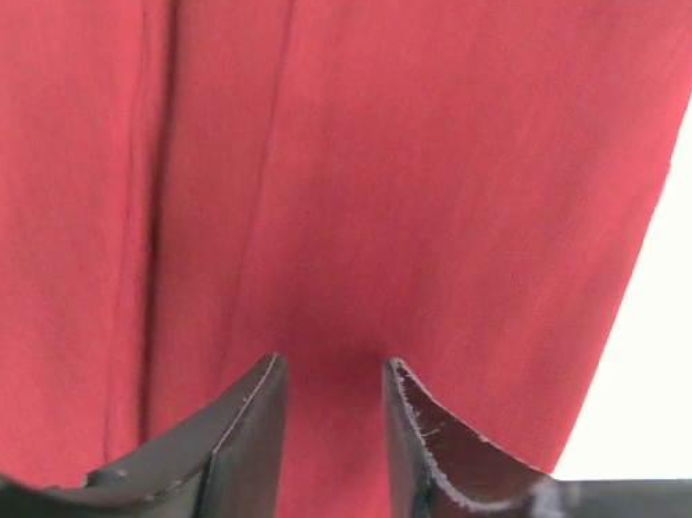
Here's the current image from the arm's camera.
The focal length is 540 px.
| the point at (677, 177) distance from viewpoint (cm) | 14.3 |
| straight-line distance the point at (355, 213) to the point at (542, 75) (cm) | 5.9 |
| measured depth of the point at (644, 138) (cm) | 13.8 |
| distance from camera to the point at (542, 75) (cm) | 13.5 |
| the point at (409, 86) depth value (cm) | 13.7 |
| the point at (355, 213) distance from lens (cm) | 14.5 |
